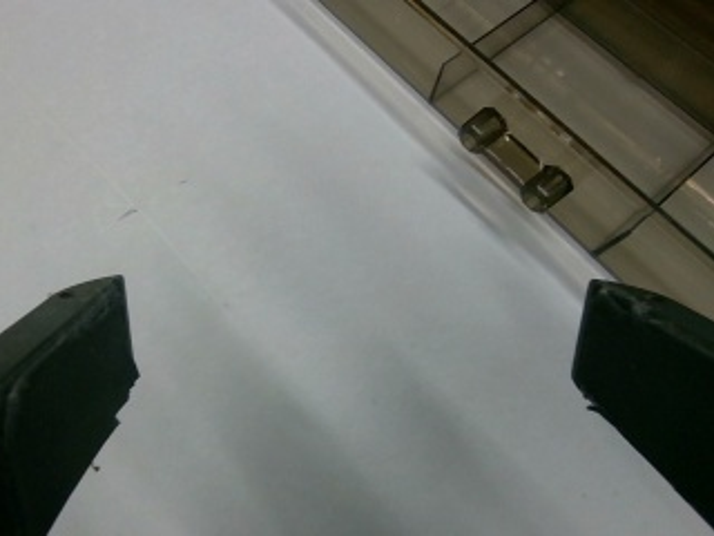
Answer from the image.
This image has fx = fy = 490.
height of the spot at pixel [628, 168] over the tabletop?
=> 0.0 cm
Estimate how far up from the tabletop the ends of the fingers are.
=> 2.8 cm
